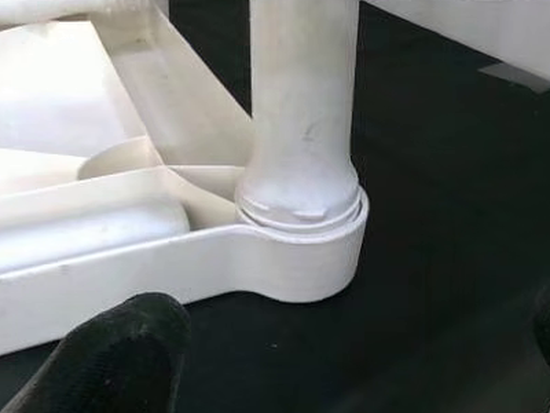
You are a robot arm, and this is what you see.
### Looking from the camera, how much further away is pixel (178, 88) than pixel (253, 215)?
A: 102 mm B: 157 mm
B

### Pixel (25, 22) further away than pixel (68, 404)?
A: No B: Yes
B

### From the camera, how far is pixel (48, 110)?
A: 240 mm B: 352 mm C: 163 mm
B

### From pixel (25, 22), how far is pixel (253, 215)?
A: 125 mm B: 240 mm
B

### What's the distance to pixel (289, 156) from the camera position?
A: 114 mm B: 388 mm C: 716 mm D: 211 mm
D

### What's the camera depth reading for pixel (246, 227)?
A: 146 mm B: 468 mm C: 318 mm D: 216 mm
D

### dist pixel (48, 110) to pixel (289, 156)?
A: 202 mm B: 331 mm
A

